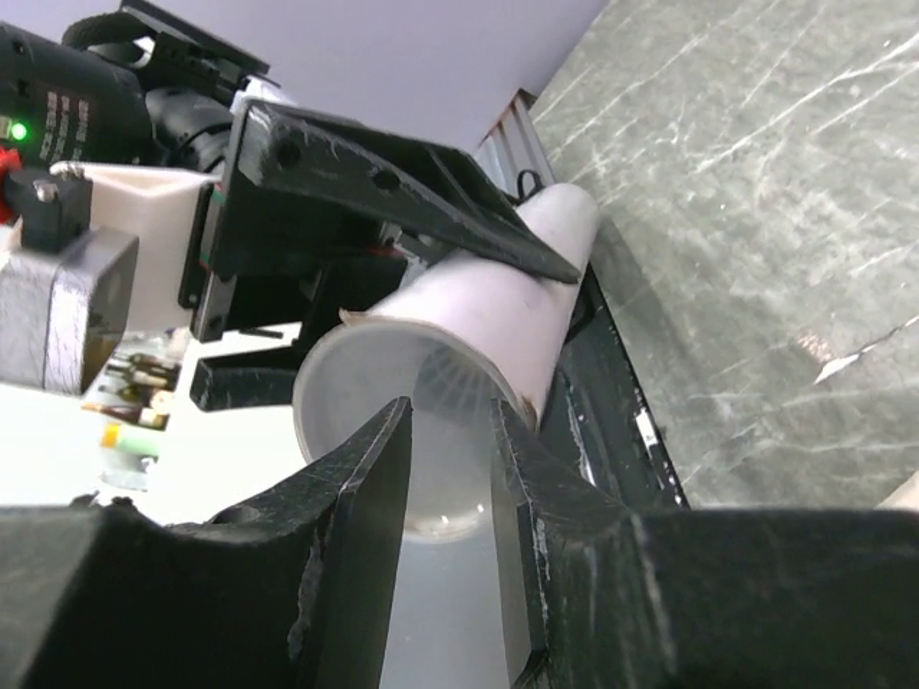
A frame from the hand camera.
### Is the gripper lined up with the white tube at 470,336 to within 1 inch? Reply YES or NO.
YES

